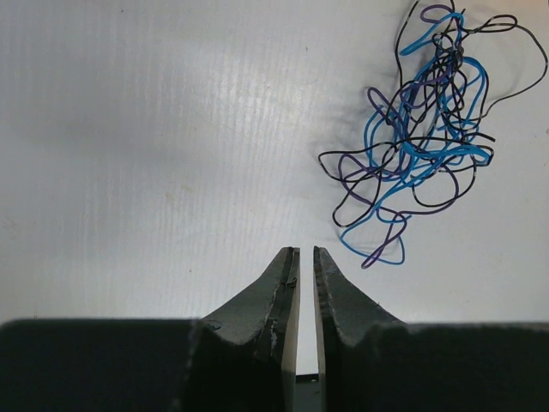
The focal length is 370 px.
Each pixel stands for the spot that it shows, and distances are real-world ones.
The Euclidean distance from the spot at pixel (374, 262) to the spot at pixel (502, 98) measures 15.2 centimetres.
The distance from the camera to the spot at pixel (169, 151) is 20.9 centimetres.
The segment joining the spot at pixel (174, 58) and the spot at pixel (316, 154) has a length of 9.6 centimetres.
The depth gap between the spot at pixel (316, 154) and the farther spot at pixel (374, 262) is 4.2 centimetres.
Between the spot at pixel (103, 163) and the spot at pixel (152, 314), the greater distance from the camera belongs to the spot at pixel (152, 314).
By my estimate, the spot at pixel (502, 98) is 25.5 centimetres from the camera.
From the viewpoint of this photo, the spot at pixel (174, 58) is 19.4 centimetres away.
